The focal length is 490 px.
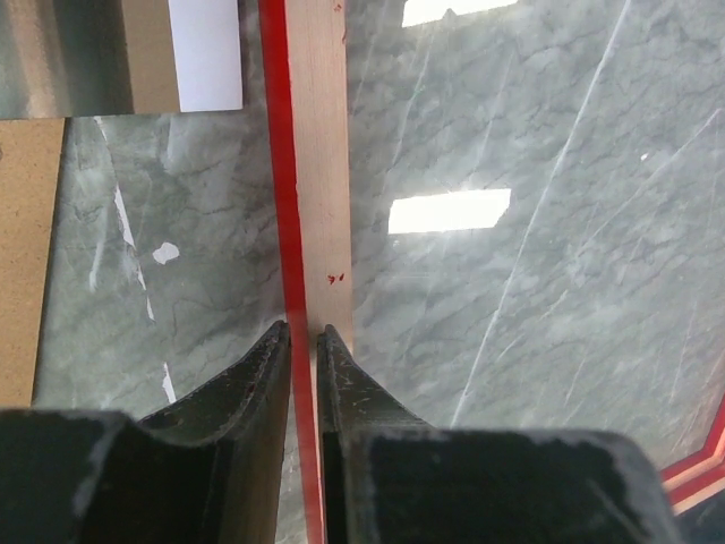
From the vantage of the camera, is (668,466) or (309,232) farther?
(668,466)

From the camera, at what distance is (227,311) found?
0.154 m

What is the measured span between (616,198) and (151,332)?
199 mm

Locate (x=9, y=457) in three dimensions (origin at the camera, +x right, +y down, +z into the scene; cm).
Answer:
(-2.3, 1.2, 3.0)

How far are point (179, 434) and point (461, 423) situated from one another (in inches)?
7.49

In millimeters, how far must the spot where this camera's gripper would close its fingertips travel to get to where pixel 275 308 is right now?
19

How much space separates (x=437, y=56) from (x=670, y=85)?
0.117 metres

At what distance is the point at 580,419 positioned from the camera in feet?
0.932

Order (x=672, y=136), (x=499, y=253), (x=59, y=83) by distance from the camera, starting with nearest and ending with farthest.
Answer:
(x=59, y=83) → (x=499, y=253) → (x=672, y=136)

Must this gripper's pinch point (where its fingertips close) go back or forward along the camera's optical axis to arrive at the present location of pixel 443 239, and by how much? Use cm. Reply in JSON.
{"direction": "forward", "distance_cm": 3.7}

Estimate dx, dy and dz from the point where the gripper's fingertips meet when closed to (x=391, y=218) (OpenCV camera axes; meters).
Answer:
(0.028, -0.037, 0.022)

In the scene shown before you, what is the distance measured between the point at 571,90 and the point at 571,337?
0.393ft

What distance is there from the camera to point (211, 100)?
0.123 meters

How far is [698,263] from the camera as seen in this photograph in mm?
277

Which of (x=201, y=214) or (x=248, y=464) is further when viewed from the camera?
(x=201, y=214)

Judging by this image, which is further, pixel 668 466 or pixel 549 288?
pixel 668 466

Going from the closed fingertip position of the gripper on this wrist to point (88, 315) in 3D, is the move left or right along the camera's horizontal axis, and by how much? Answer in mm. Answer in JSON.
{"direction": "left", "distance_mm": 60}

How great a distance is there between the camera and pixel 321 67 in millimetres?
130

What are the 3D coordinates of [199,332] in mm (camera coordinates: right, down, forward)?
(-52, 19, 153)

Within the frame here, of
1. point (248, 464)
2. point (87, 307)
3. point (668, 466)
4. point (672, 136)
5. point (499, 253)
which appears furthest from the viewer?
point (668, 466)

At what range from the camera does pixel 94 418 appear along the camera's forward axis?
0.032 meters

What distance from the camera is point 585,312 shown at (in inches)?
9.67

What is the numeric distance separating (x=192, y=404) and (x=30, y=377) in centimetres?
8.0

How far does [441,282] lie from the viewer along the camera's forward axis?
7.61 inches

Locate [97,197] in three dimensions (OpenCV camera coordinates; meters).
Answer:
(-0.070, -0.020, 0.124)

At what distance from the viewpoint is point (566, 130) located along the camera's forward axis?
19.3 centimetres

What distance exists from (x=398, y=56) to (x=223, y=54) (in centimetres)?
5.4
